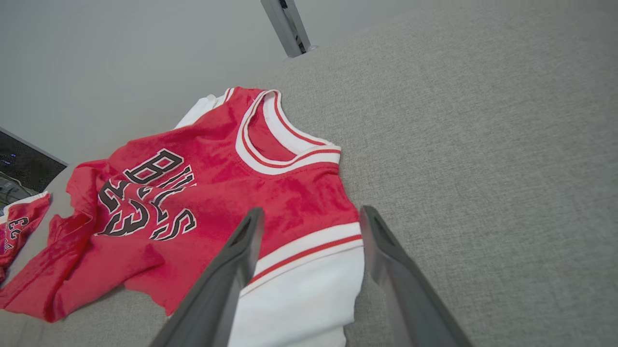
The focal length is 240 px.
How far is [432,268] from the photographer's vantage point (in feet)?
0.43

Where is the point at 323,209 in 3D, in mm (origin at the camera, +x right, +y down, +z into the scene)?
(11, 26, 165)

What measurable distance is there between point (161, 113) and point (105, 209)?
0.53 metres

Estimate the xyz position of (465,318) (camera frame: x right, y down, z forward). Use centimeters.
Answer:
(7.8, 7.2, 11.5)

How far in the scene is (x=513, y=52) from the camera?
0.636 ft

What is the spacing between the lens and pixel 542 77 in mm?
168

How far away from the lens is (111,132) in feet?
2.54

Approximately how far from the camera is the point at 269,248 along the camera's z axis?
0.16 metres

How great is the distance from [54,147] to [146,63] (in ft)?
1.85

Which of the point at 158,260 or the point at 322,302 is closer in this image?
the point at 322,302

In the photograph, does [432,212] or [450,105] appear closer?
[432,212]

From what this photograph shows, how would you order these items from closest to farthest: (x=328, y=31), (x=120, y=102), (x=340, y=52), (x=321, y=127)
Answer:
1. (x=321, y=127)
2. (x=340, y=52)
3. (x=328, y=31)
4. (x=120, y=102)

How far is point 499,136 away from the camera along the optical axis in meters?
0.15

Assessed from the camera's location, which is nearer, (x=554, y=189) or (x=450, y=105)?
(x=554, y=189)

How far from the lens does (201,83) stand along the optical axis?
651mm

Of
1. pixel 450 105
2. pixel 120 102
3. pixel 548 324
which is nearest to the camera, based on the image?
pixel 548 324

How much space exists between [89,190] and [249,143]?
24.3 cm

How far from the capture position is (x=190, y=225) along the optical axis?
21.4 cm

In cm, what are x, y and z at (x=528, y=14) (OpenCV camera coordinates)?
(21.3, -15.3, 21.7)

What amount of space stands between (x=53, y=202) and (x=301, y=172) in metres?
0.51

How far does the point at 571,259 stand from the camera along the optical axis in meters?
0.11

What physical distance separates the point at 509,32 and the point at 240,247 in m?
0.29

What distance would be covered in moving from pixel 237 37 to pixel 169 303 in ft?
1.89
